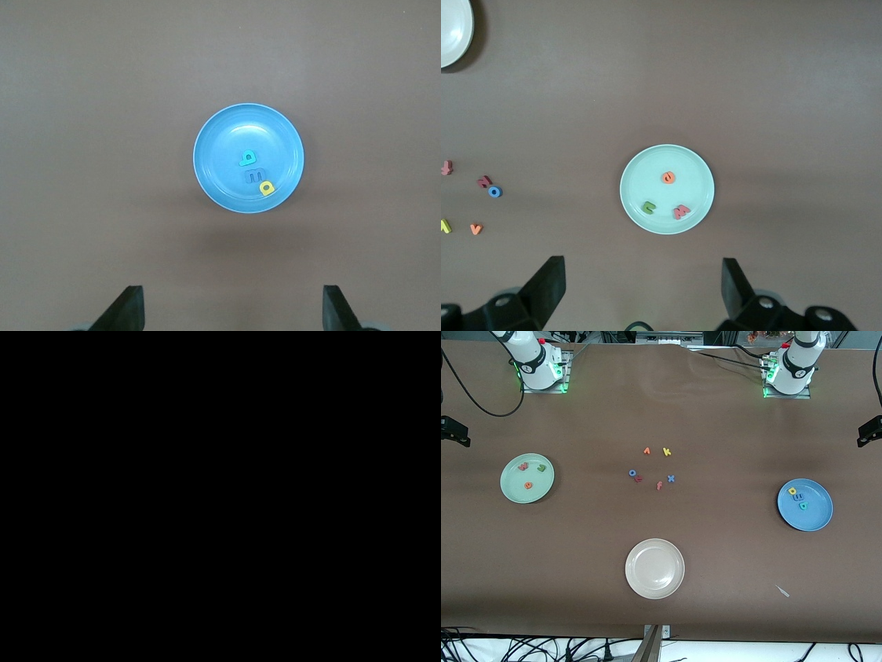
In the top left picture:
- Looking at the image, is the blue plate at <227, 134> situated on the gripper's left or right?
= left
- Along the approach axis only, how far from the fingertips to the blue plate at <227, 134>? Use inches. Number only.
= 15.7
